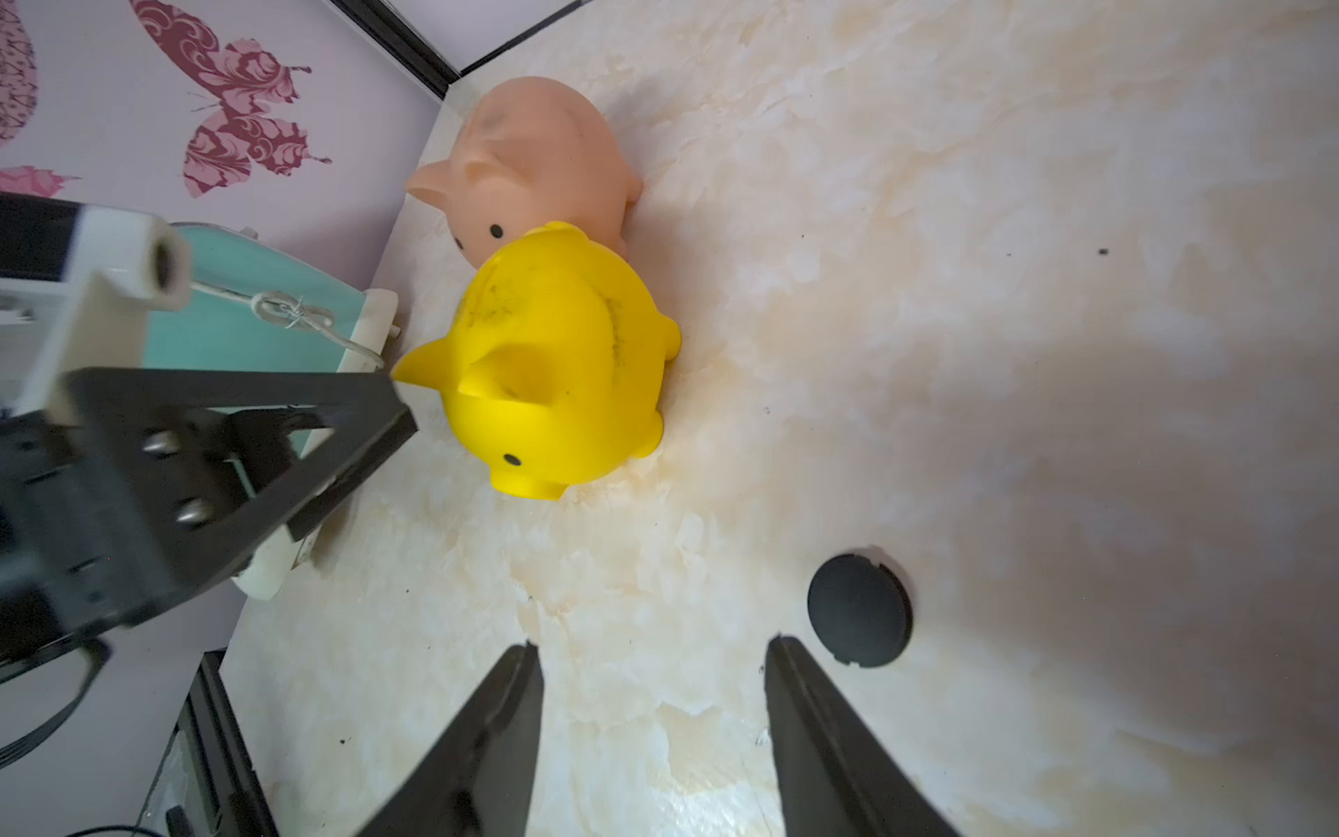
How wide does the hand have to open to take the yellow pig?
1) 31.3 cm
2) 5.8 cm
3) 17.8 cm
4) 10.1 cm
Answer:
4
